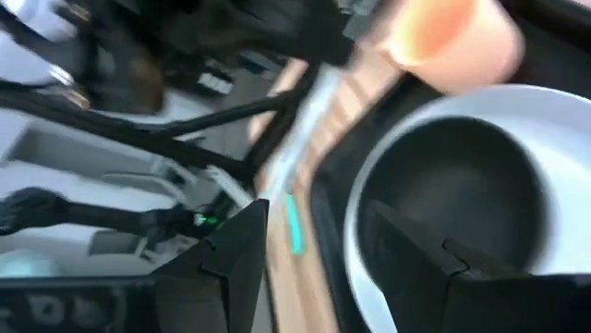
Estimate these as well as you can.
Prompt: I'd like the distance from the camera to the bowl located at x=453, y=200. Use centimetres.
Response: 26.6 cm

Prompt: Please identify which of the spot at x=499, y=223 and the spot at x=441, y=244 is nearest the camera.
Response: the spot at x=441, y=244

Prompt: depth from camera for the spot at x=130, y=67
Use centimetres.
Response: 14.3 cm

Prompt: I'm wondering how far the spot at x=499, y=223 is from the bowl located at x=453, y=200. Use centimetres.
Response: 4.0 cm

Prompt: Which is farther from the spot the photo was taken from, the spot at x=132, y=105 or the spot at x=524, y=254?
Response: the spot at x=524, y=254

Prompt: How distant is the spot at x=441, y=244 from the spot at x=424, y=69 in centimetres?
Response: 23.4 cm

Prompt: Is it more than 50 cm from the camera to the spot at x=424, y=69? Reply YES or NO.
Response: NO

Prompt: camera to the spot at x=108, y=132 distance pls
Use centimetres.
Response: 52.9 cm

